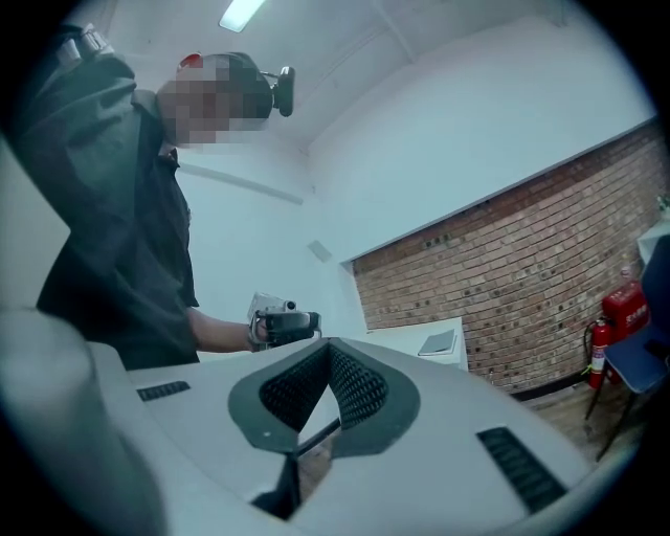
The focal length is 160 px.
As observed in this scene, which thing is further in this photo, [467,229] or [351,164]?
[351,164]

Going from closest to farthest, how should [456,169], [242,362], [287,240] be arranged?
1. [242,362]
2. [456,169]
3. [287,240]

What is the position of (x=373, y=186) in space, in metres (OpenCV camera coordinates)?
(0.324, -0.648, 1.229)

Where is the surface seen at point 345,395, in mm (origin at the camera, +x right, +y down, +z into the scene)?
(7, 79, 79)

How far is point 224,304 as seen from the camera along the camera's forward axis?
79.8 centimetres

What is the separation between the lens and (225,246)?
35.54 inches

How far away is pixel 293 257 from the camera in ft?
4.211

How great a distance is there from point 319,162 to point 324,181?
0.318m

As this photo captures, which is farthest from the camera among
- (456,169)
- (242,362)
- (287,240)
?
(287,240)

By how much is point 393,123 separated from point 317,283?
1608 mm

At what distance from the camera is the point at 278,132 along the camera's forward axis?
1598 mm

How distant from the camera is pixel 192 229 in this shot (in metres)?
0.761

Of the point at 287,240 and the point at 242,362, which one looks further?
the point at 287,240

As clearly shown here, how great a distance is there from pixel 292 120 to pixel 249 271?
1.897 metres

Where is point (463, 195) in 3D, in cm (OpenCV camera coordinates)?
(81.4, -43.6, 79.0)

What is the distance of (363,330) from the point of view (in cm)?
136.2

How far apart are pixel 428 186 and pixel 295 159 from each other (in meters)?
1.539

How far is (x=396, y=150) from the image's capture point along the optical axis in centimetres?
108.6

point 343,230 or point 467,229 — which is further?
point 343,230

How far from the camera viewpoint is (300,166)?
1708 millimetres

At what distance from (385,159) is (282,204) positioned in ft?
3.248

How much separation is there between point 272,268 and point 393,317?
1036 mm

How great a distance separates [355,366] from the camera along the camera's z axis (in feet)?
0.257
